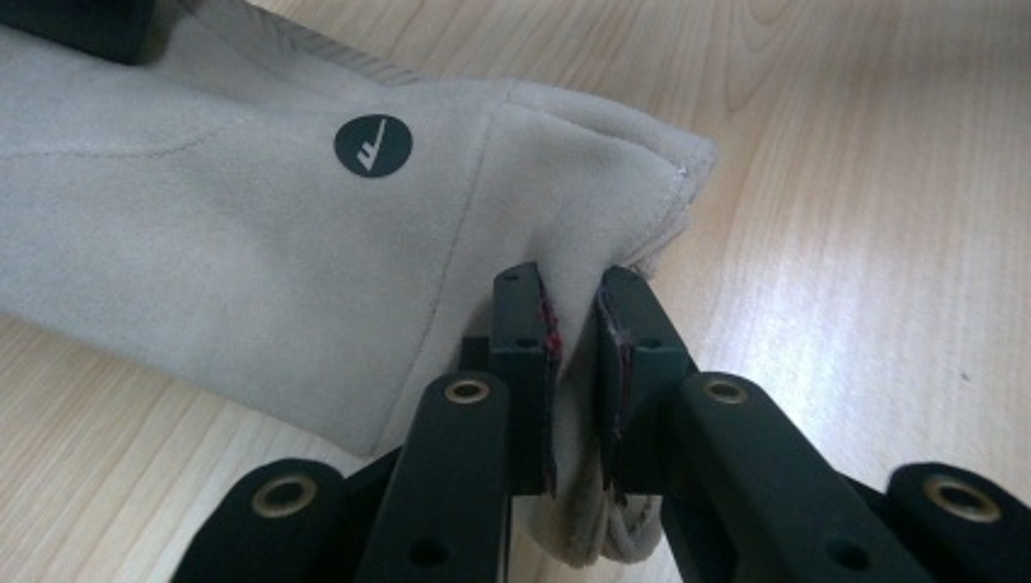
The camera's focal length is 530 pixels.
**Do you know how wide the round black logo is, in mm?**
19

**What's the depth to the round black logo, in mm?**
132

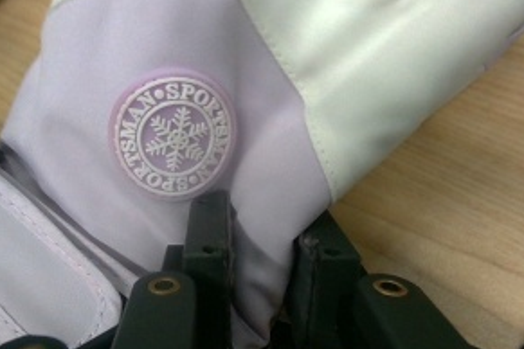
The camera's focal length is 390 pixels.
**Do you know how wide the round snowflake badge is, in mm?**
28

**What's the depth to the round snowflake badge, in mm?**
84

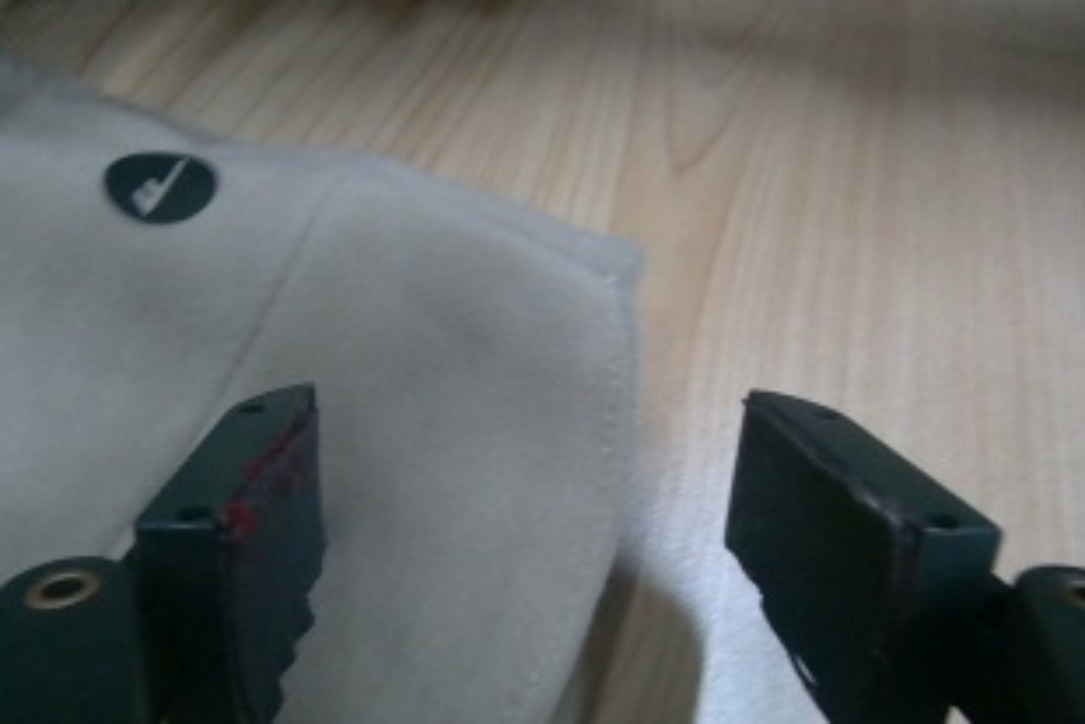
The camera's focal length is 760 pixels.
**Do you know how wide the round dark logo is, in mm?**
14

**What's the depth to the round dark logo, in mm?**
103

